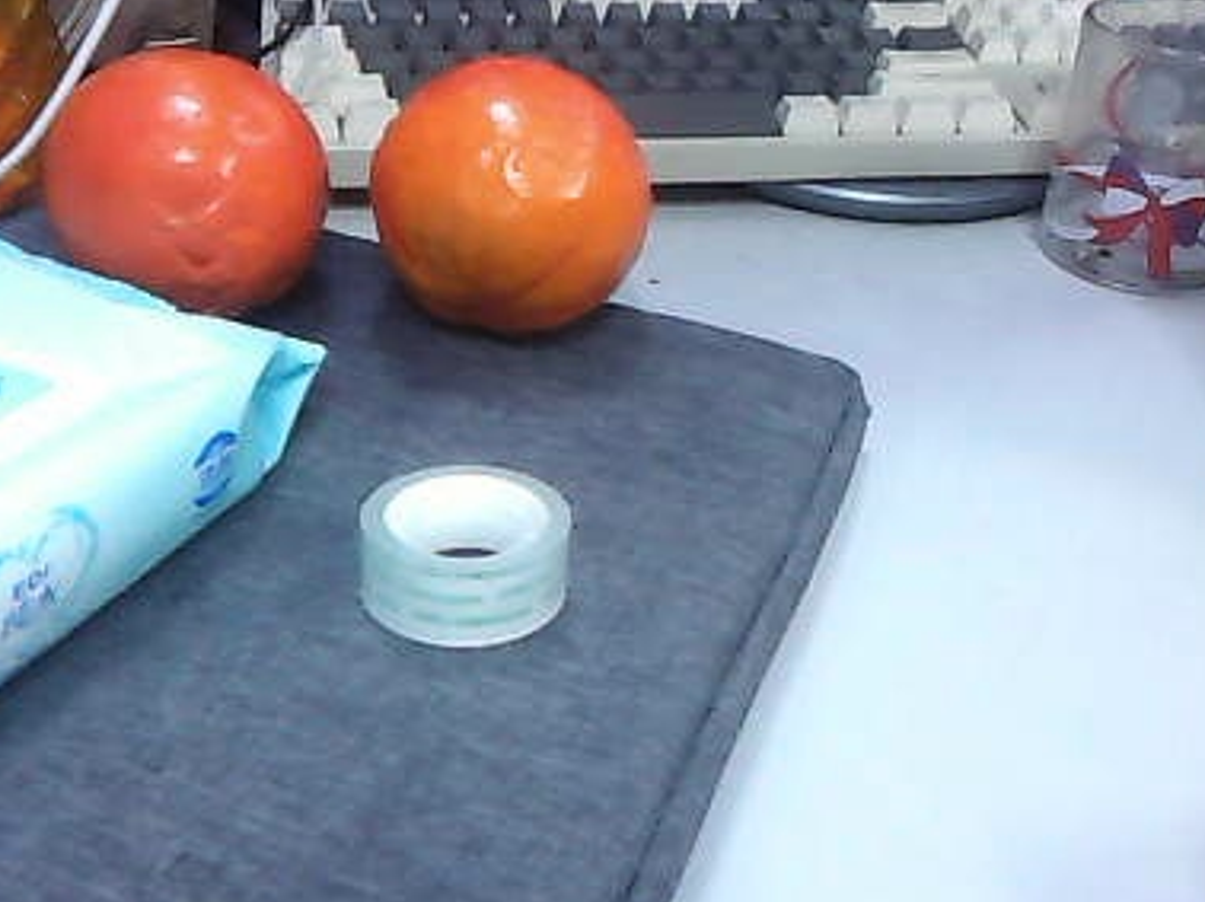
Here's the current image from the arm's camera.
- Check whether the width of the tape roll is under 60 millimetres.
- Yes.
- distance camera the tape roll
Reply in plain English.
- The depth of the tape roll is 312 millimetres.
